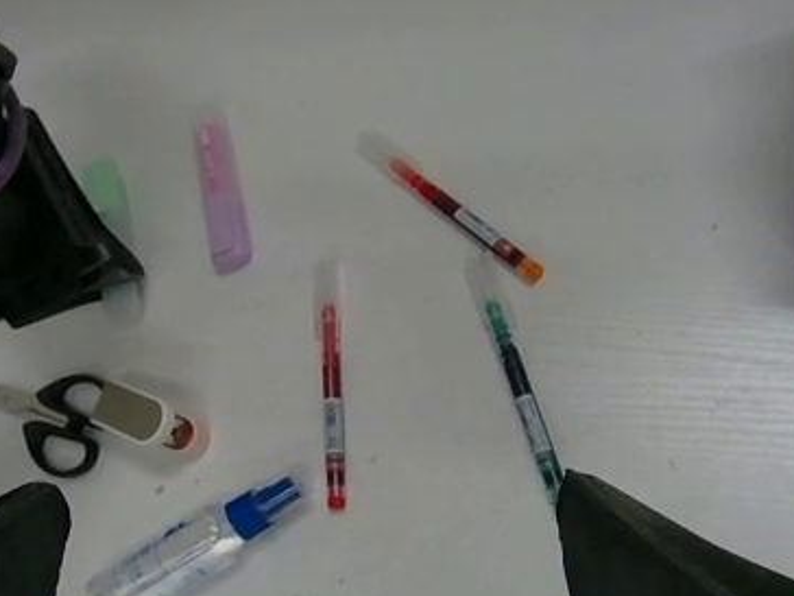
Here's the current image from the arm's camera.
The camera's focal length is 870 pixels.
Looking at the picture, would you say the black-handled scissors at pixel 57,428 is left or right of the blue-capped bottle at pixel 201,549? left
In the wrist camera image, does the green pen at pixel 494,308 need to be moved right or left to be at the blue-capped bottle at pixel 201,549? left
On the screen, to get to the black-handled scissors at pixel 57,428, which vertical direction does the green pen at pixel 494,308 need to take? down
Would the gripper's fingertips be short of the black-handled scissors at pixel 57,428 after a 11 cm push forward? Write 1 for yes and 0 for no. 1
Looking at the frame, which way is the green pen at pixel 494,308 from the blue-capped bottle at pixel 201,549, up or down? up
